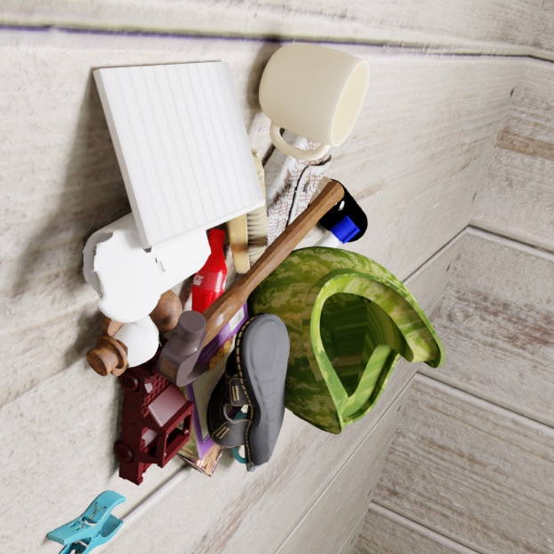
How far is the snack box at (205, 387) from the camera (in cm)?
97.1
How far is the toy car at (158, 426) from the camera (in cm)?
87.3
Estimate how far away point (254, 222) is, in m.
0.87
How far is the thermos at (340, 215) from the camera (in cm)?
118.0
